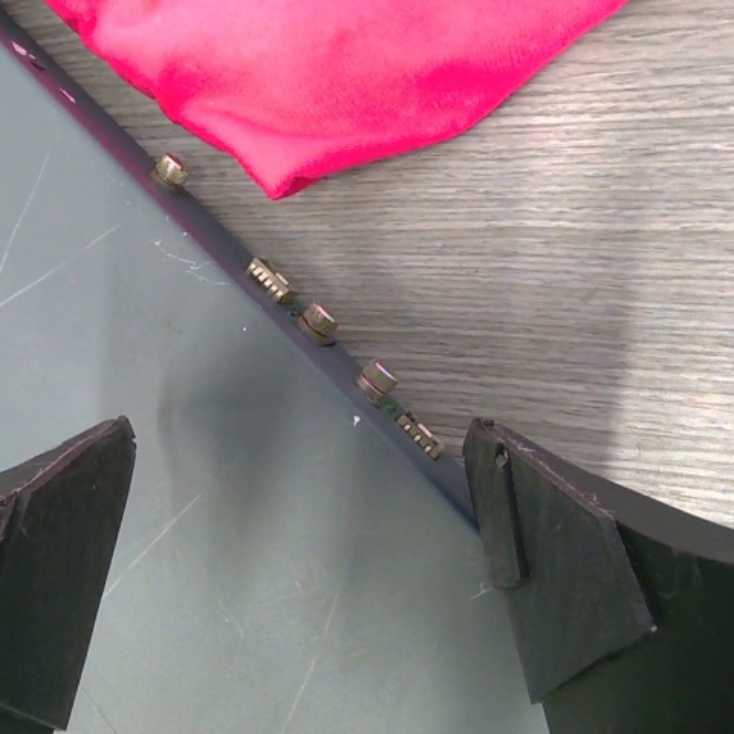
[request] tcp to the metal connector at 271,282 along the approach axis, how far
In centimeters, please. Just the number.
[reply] 5.0
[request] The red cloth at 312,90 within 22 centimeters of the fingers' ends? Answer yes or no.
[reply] yes
